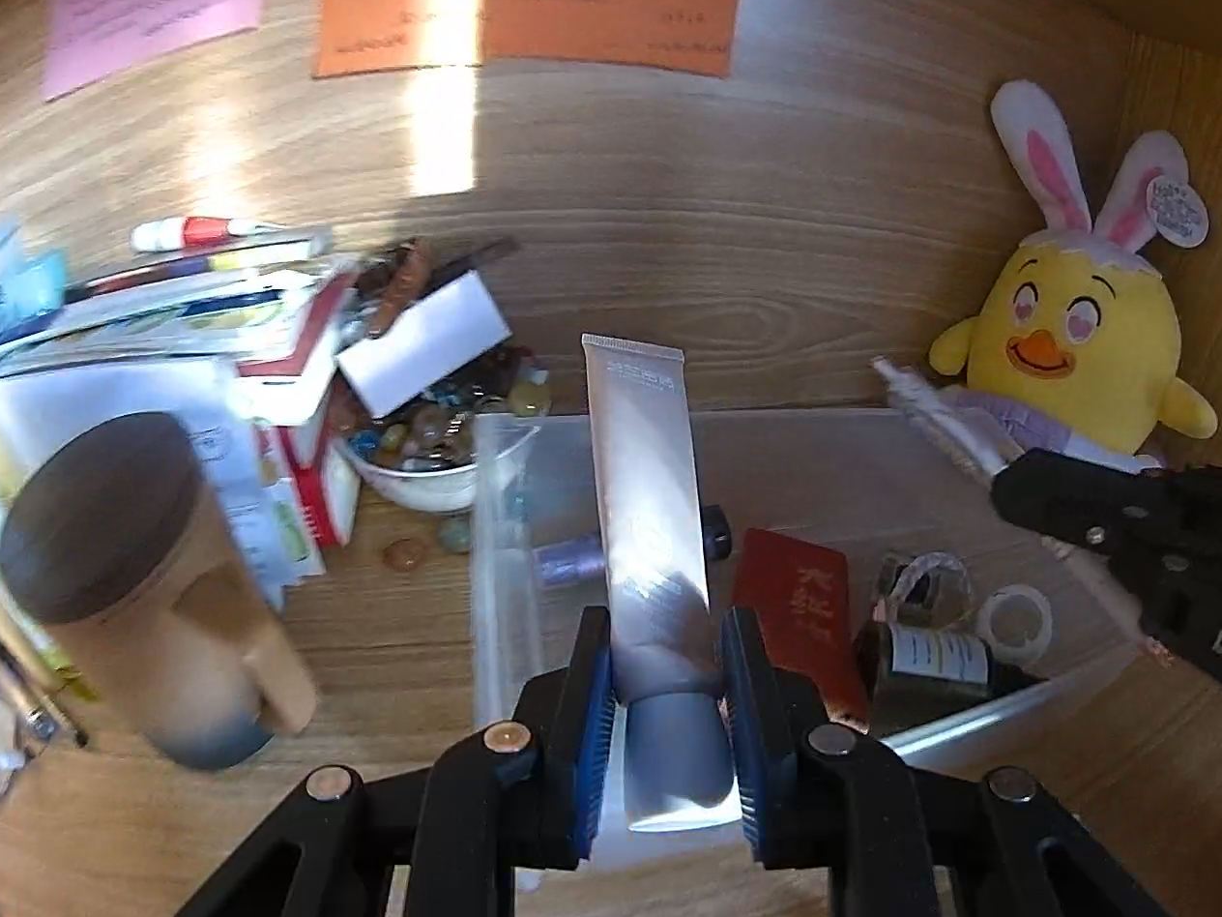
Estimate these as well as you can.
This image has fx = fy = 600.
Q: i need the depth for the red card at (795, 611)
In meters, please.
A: About 0.25m.
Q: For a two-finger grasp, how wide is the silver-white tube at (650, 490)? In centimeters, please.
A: About 2cm.
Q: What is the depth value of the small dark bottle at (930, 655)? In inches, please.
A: About 8in.
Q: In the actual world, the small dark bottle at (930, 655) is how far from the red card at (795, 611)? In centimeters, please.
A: About 7cm.
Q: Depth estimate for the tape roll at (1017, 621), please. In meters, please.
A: About 0.24m.
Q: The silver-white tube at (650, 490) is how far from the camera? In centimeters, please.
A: About 13cm.
